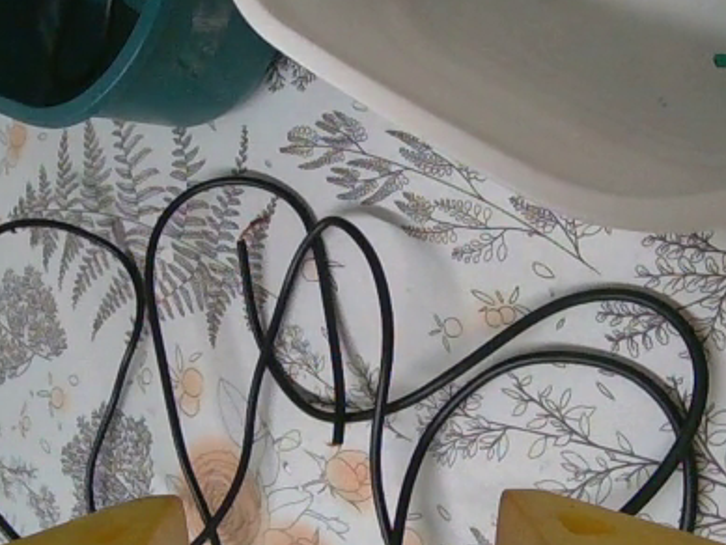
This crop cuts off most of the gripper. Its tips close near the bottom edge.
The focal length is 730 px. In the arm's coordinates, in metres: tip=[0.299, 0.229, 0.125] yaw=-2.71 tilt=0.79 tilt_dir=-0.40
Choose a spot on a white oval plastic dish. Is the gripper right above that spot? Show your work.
White oval plastic dish: pixel (555, 66)
Where the gripper would land: (587, 429)
Gap right in the image ≈ -0.001 m
Gap up in the image ≈ 0.094 m
Image right, in the arm's axes = (cos(yaw), sin(yaw)) = (cos(-2.71), sin(-2.71)) = (-0.908, -0.418)
Image up, in the arm's axes = (-sin(yaw), cos(yaw)) = (0.418, -0.908)
Move = gap right * image right + gap up * image up = -0.001 * (-0.908, -0.418) + 0.094 * (0.418, -0.908) = (0.040, -0.085) m
Goal = tip + move = (0.299, 0.229) + (0.040, -0.085) = (0.339, 0.144) m
Distance to move = sqrt(0.040^2 + (-0.085)^2) = 0.094 m
Lined up (within 0.02 m)? 0.094 >= 0.02, so no
